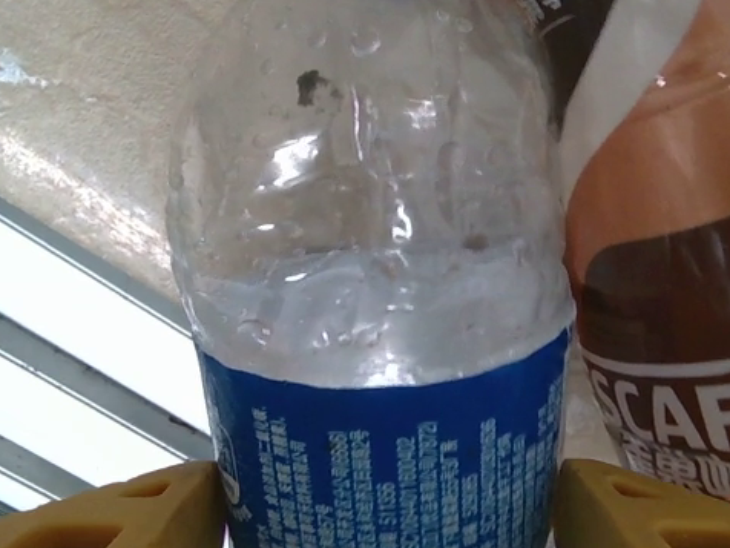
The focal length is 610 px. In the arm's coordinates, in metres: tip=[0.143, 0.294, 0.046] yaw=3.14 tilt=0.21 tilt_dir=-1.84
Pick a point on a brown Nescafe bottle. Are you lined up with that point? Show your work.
Brown Nescafe bottle: pixel (698, 289)
Where the gripper would land: (391, 487)
Gap right in the picture ≈ 0.038 m
Gap up in the picture ≈ 0.035 m
Picture right, in the arm's axes = (cos(yaw), sin(yaw)) = (cos(3.14), sin(3.14)) = (-1.000, 0.002)
Picture up, in the arm's axes = (-sin(yaw), cos(yaw)) = (-0.002, -1.000)
Move = gap right × picture right + gap up × picture up = 0.038 × (-1.000, 0.002) + 0.035 × (-0.002, -1.000) = (-0.038, -0.035) m
Goal = tip + move = (0.143, 0.294) + (-0.038, -0.035) = (0.105, 0.259) m
Distance to move = √((-0.038)² + (-0.035)²) = 0.052 m
Lined up (within 0.02 m)? 0.052 ≥ 0.02, so no
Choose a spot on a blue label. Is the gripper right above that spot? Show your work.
Blue label: pixel (388, 504)
Where the gripper would land: (391, 487)
Gap right in the picture ≈ -0.002 m
Gap up in the picture ≈ 0.012 m, ignoring height (the point only appears below the landing spot because of the viewpoint)
Picture right, in the arm's axes = (cos(yaw), sin(yaw)) = (cos(3.14), sin(3.14)) = (-1.000, 0.002)
Picture up, in the arm's axes = (-sin(yaw), cos(yaw)) = (-0.002, -1.000)
Move = gap right × picture right + gap up × picture up = -0.002 × (-1.000, 0.002) + 0.012 × (-0.002, -1.000) = (0.002, -0.012) m
Goal = tip + move = (0.143, 0.294) + (0.002, -0.012) = (0.145, 0.282) m
Distance to move = √(0.002² + (-0.012)²) = 0.012 m
Lined up (within 0.02 m)? 0.012 < 0.02, so yes
